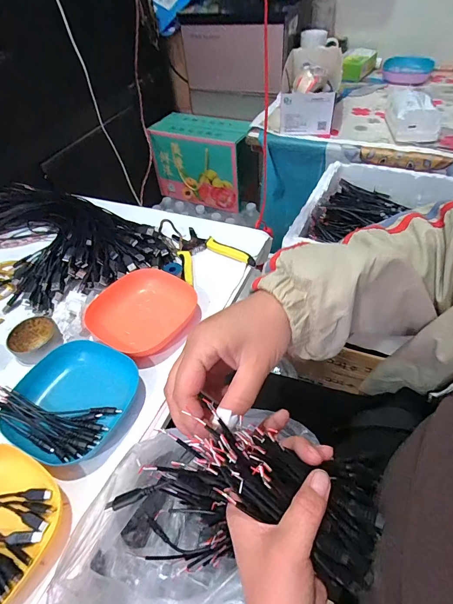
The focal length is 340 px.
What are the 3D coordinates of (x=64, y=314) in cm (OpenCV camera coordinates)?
(-22.7, 1.7, 47.8)

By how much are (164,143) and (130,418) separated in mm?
920

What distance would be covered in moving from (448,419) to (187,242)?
0.453m

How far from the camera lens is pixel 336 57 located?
869 millimetres

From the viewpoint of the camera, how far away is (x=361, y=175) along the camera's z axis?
76.9 centimetres

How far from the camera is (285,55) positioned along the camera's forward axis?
916 mm

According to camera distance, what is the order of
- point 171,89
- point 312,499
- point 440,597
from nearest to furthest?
1. point 440,597
2. point 312,499
3. point 171,89

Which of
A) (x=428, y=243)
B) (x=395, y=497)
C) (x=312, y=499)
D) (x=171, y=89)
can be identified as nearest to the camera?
(x=312, y=499)

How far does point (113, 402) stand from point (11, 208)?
1.700ft

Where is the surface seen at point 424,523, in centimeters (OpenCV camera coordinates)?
(12.7, 14.2, 21.8)

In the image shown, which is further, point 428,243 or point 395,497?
point 428,243

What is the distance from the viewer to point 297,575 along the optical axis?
0.695ft

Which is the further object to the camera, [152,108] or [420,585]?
[152,108]

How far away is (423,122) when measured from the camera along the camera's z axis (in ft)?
2.317

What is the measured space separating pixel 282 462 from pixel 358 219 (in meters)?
0.518

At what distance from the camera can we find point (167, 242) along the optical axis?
601mm

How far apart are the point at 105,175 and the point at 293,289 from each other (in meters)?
0.835

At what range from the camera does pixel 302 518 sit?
0.221m

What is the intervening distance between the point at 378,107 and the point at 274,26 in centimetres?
33.0

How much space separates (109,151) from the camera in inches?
36.27

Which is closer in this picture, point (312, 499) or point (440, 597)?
point (440, 597)

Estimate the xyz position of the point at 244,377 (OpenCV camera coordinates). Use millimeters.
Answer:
(13, 56, 249)

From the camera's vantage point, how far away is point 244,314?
0.262 meters
